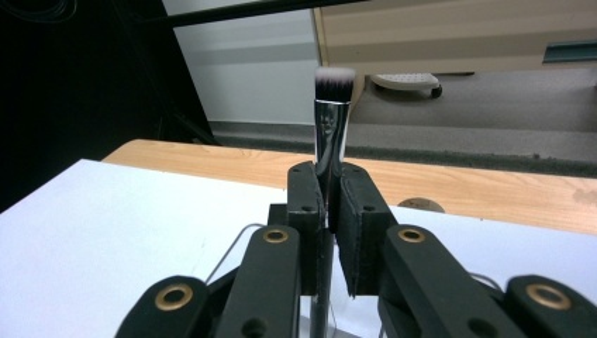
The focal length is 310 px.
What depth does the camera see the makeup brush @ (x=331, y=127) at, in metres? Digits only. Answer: 0.090
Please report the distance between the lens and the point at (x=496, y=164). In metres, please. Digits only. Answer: 1.215
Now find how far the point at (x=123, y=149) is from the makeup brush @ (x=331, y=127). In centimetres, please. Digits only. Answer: 59.0
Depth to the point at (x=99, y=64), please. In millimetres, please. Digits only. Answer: 1288
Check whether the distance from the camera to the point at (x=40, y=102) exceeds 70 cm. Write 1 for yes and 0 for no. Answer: 1
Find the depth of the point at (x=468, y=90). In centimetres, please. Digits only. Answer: 170.8
